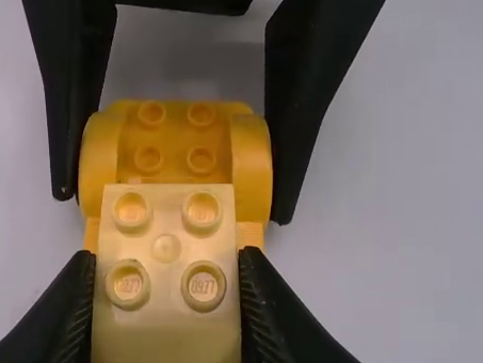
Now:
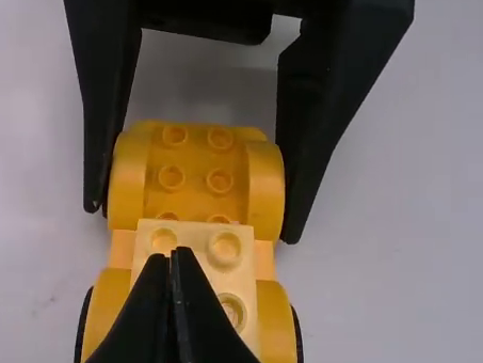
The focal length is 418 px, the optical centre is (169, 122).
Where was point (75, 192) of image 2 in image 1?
[45, 183]
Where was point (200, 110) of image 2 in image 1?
[185, 91]
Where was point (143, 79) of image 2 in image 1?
[123, 61]
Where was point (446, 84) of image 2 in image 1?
[454, 52]
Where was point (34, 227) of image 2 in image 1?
[6, 222]
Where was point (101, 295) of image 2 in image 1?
hidden
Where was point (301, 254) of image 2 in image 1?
[295, 241]
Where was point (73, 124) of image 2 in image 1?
hidden
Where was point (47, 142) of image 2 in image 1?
[21, 131]
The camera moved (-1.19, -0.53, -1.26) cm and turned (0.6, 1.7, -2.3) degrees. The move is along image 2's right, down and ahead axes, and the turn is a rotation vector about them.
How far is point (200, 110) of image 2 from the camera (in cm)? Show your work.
Same point in image 1: (185, 91)
Lens distortion: small
With the camera's turn undone = (185, 91) rotated by (-0.6, -1.7, 2.3) degrees = (174, 96)
Parallax in x = 174 - 200 = -26 px
Pixels from centre = 174 - 169 = 5 px
Depth = (focal length * move right - pixels from centre * move ahead) / parallax = (418 * (-1.19) - 5 * (-1.26)) / (-26) = (-497.42 - (-6.3)) / (-26) = -491.12 / (-26) = 18.9 cm
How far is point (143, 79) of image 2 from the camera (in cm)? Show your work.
Same point in image 1: (123, 61)
Lens distortion: small
With the camera's turn undone = (123, 61) rotated by (-0.6, -1.7, 2.3) degrees = (113, 63)
Parallax in x = 113 - 143 = -30 px
Pixels from centre = 113 - 169 = -56 px
Depth = (focal length * move right - pixels from centre * move ahead) / parallax = (418 * (-1.19) - (-56) * (-1.26)) / (-30) = (-497.42 - 70.56) / (-30) = -567.98 / (-30) = 18.9 cm
